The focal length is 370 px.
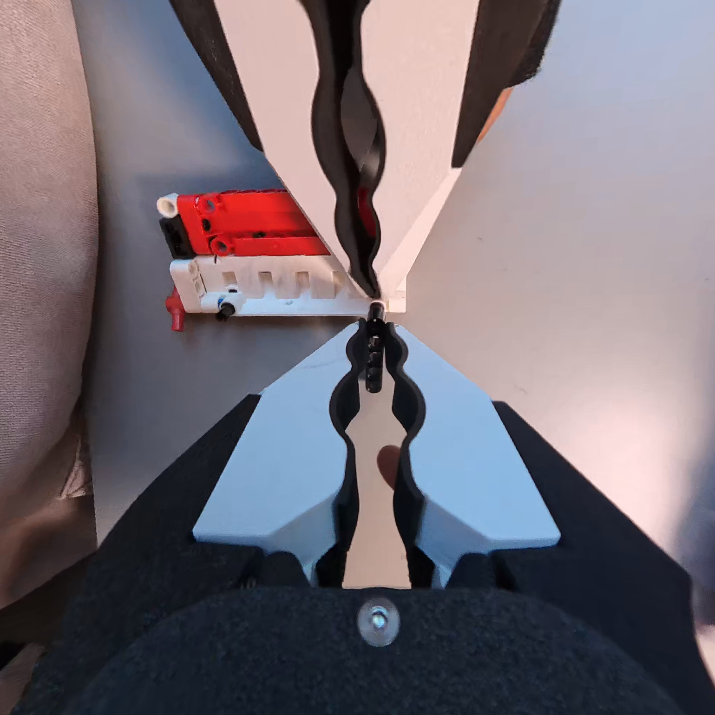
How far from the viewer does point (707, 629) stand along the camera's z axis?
6.73 inches

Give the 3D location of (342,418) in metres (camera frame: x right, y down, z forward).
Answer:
(-0.003, 0.016, 0.097)

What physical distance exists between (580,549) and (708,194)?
0.161 metres

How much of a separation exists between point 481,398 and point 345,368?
0.038m

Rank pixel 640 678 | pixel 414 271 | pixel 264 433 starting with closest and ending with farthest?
pixel 640 678 < pixel 264 433 < pixel 414 271

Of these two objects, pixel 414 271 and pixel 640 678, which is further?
pixel 414 271

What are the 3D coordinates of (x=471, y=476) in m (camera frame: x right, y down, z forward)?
(0.023, 0.024, 0.073)

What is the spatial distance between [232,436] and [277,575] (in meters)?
0.035

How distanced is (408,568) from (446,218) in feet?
0.549

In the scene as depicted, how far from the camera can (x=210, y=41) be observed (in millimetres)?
98

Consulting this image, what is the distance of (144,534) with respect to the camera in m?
0.066

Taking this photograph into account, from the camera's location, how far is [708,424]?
154 mm

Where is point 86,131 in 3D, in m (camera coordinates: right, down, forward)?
(-0.108, -0.091, 0.159)

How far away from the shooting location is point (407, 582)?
0.189 meters

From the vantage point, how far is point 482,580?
0.056 metres

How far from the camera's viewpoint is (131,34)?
0.160 meters

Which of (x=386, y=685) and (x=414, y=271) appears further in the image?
(x=414, y=271)

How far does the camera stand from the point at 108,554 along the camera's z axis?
6.3 cm

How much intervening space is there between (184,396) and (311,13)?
15.8cm

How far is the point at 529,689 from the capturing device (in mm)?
42

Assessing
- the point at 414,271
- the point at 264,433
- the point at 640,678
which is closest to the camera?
the point at 640,678

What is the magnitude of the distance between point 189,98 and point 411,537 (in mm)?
186

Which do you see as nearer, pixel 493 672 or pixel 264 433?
pixel 493 672
